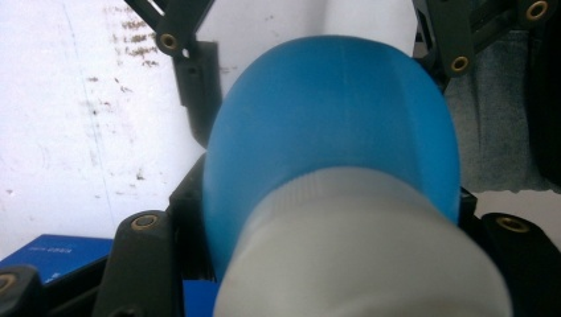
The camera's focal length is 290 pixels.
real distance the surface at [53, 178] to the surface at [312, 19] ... 12.3 inches
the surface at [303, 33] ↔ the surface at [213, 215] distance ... 7.9 inches
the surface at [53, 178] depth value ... 12.1 inches
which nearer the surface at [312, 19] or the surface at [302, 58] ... the surface at [302, 58]
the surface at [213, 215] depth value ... 3.5 inches
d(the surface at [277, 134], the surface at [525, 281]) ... 2.6 inches
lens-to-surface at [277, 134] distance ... 3.2 inches
